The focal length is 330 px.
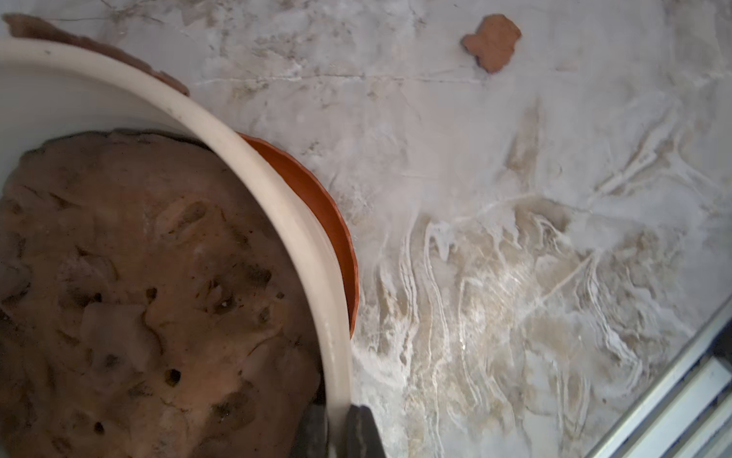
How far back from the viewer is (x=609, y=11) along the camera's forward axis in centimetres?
27.5

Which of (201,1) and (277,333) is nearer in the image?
(277,333)

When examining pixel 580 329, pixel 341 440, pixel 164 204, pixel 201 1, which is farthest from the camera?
pixel 580 329

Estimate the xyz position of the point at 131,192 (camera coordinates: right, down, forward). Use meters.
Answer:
(-0.090, -0.013, 0.117)

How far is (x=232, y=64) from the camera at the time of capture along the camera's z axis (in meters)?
0.25

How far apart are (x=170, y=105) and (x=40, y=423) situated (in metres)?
0.15

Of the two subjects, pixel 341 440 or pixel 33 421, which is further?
pixel 33 421

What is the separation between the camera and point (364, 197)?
0.26 meters

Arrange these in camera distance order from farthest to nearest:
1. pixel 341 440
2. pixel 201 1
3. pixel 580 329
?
pixel 580 329
pixel 201 1
pixel 341 440

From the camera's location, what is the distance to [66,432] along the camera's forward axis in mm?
128

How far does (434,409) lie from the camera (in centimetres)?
26.5

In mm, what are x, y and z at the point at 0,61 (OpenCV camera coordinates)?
(-94, -40, 77)

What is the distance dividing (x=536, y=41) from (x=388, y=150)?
140 mm

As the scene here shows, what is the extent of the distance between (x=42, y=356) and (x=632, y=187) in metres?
0.39

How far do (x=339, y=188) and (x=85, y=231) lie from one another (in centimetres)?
16.8

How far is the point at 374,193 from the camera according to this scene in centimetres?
26.1

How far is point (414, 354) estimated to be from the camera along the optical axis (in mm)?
264

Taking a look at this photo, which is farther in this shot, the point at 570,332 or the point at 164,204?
the point at 570,332

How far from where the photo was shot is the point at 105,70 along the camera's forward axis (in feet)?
0.25

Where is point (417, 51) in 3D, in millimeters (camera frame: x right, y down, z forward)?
(39, -129, 264)

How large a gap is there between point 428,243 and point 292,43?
0.18 m

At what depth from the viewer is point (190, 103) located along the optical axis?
81mm

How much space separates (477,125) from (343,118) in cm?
10.6
